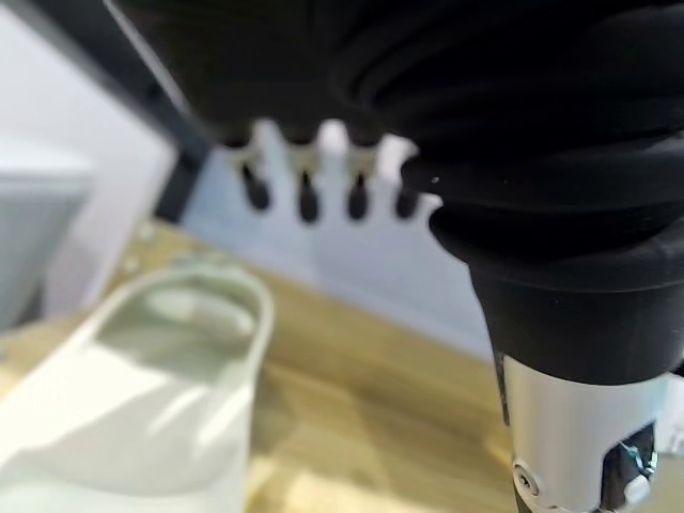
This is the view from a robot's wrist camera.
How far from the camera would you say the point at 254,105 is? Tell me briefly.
9.0 cm.
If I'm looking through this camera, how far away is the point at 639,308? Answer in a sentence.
It's roughly 7.3 cm from the lens.
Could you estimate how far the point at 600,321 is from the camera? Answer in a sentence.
That's 7.7 cm.
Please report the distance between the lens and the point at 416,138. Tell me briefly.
Close to 7.0 cm.
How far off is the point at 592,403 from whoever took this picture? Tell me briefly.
9.0 cm or so.
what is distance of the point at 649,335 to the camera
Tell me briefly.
Estimated at 7.7 cm.
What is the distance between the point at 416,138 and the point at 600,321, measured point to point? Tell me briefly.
roughly 5.9 cm
